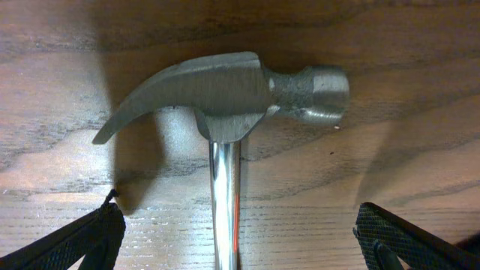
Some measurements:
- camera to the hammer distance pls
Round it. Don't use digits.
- Six centimetres
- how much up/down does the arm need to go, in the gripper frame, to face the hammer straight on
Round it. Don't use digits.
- Up six centimetres
